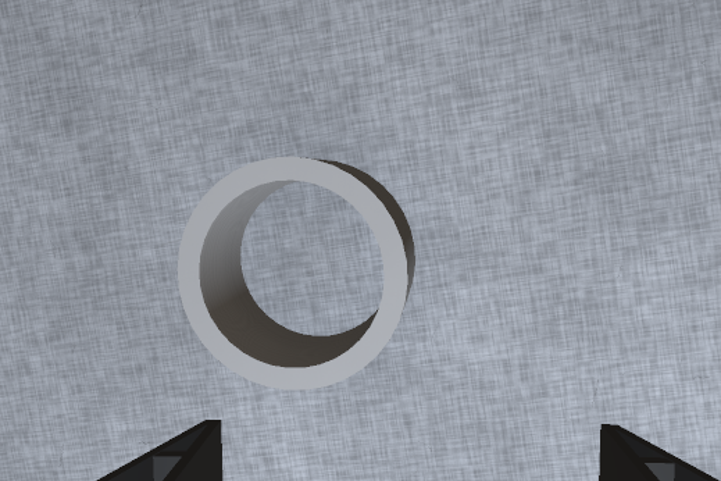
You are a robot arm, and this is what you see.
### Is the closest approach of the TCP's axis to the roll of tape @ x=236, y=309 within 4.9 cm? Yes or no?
No.

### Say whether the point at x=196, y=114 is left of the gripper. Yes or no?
Yes.

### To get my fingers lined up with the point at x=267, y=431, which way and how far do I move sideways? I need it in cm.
My estimate is 6.8 cm to the left.

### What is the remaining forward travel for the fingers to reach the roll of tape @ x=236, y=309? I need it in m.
Approx. 0.147 m.

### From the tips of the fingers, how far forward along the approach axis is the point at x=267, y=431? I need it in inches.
Still 6.7 in.

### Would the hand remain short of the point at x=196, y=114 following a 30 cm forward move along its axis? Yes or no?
No.

